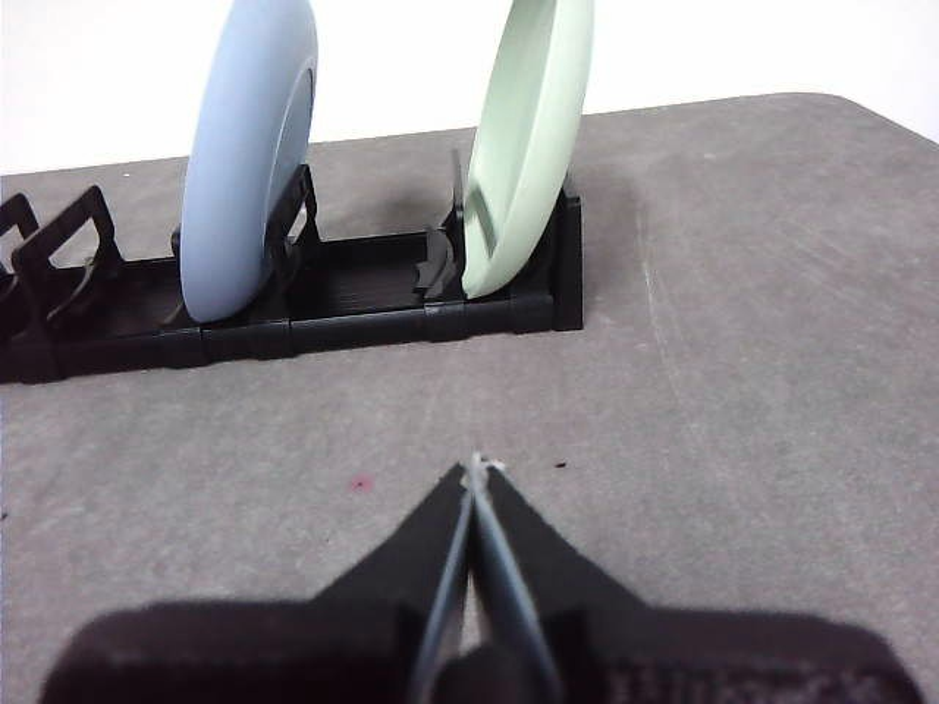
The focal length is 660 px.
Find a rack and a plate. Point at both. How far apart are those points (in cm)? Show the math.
Rack: at (103, 316), depth ≈ 42.5 cm
Plate: at (253, 135), depth ≈ 30.1 cm
Difference in the image plane ≈ 15.8 cm
Depth difference = 42.5 − 30.1 = 12.4 cm
Distance = √(difference in the image plane² + depth difference²) = √(15.8² + 12.4²) = 20.1 cm
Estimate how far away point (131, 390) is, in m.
0.367
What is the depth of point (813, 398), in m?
0.314
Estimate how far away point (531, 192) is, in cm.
29.6
